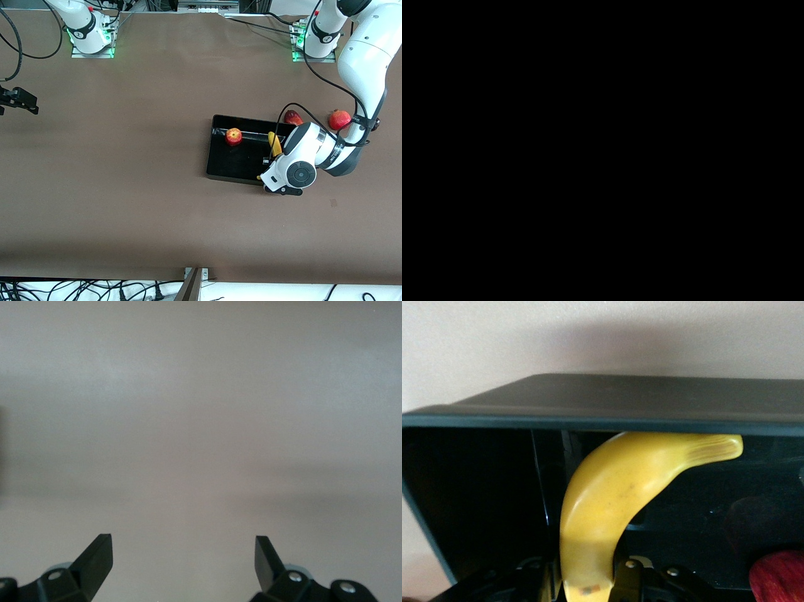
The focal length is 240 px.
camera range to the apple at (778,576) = 19.7 centimetres
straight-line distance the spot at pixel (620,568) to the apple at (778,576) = 16.5 centimetres
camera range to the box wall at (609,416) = 6.8 centimetres
